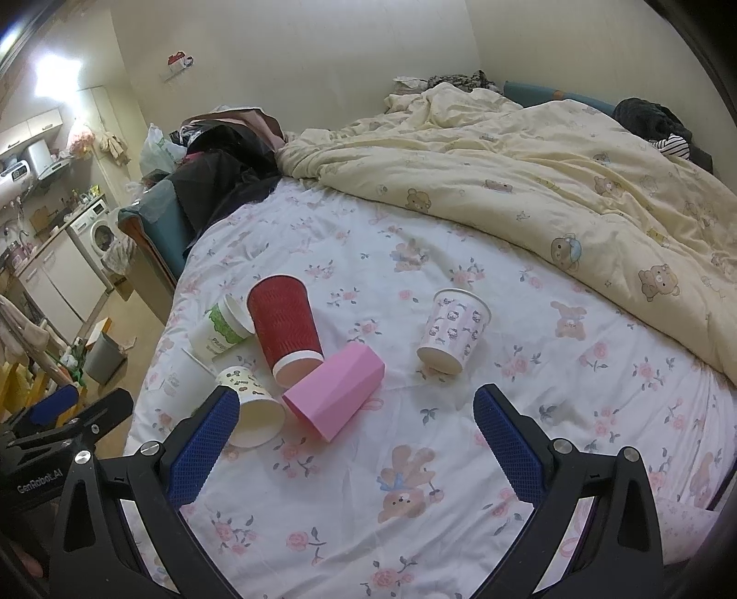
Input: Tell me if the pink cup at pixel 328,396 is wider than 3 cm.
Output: yes
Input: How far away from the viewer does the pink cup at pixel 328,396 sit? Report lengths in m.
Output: 0.245 m
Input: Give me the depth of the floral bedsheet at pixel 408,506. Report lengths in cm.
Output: 19.5 cm
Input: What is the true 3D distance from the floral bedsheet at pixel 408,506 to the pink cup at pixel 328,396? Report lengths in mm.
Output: 124 mm
